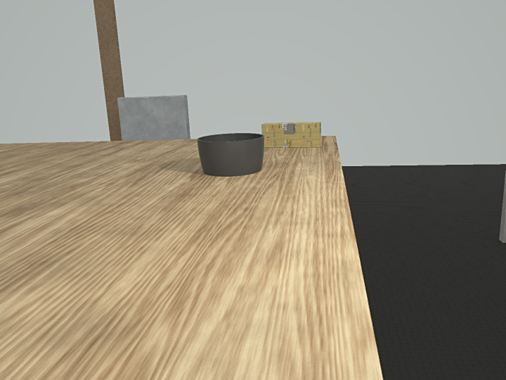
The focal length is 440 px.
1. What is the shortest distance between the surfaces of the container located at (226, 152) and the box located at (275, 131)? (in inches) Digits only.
6.7
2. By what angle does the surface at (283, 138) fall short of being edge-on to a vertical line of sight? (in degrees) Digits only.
0
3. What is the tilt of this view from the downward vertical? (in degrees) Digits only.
76
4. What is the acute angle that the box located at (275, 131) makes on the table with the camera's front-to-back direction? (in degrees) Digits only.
74
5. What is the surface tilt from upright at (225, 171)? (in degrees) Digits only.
10
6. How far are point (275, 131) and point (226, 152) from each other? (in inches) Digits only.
10.5
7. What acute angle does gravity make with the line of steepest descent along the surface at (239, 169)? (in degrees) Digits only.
10
